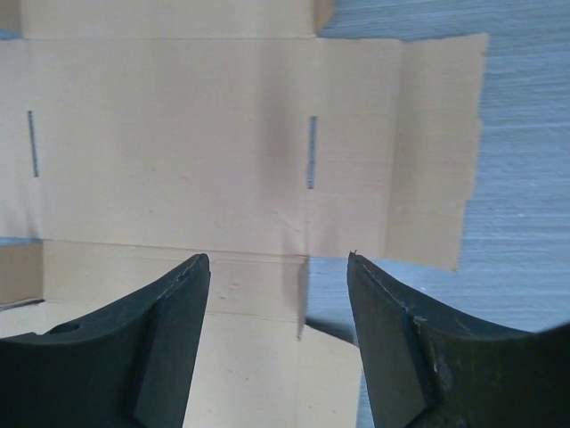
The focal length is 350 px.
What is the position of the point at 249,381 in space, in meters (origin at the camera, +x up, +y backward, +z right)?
(-0.160, -0.341, -0.030)

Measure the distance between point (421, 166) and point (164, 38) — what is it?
238mm

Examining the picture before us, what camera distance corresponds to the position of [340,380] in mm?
331

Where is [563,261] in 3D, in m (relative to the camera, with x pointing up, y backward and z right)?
(-0.036, -0.290, 0.237)

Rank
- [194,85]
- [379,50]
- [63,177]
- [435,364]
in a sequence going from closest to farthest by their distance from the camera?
[435,364], [379,50], [194,85], [63,177]

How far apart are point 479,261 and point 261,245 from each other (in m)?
0.189

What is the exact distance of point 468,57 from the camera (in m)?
0.267

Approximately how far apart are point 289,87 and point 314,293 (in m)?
0.179

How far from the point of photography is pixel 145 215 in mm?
319

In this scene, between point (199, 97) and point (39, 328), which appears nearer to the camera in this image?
point (199, 97)

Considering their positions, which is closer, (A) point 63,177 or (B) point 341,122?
(B) point 341,122

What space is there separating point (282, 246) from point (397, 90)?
160 mm

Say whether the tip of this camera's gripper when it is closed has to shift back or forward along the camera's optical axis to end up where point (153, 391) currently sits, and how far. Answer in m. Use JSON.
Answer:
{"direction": "back", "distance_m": 0.062}

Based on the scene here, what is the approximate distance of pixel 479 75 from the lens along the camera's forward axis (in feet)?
0.882

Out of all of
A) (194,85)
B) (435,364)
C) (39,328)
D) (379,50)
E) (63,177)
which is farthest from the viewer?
(39,328)

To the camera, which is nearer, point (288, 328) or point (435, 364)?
point (435, 364)

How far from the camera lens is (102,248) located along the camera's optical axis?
1.083ft

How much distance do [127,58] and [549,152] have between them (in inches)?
13.92

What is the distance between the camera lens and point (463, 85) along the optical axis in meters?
0.271

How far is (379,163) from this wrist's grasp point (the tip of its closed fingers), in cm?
17.6

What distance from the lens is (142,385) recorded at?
0.081 metres

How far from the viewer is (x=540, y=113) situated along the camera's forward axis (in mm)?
270

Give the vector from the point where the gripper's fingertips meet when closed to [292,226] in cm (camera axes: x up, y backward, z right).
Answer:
(1.0, -15.8, 1.3)

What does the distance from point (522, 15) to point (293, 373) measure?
13.85 inches

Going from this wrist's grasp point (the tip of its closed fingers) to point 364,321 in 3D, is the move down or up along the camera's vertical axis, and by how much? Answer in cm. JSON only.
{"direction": "down", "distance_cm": 1.8}

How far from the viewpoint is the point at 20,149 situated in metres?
0.320

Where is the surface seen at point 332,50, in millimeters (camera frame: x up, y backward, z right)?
(133, -277, 42)
